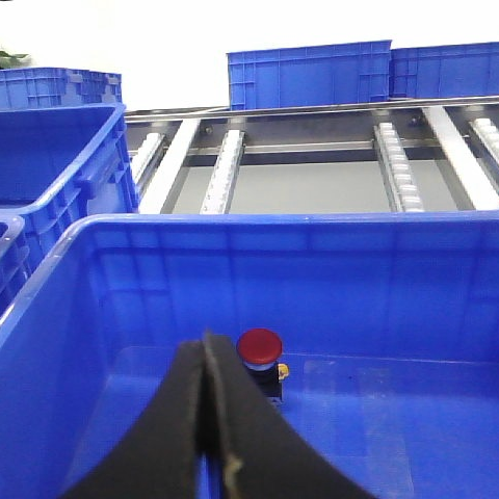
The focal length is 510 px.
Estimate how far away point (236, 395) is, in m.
0.09
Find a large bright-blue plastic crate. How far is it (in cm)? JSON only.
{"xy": [346, 73], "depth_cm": 137.4}
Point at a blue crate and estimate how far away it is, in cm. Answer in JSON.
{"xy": [23, 87], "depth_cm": 152.6}
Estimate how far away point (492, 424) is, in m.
0.43
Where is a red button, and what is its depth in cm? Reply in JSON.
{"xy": [258, 345], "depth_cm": 43.5}
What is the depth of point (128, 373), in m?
0.52
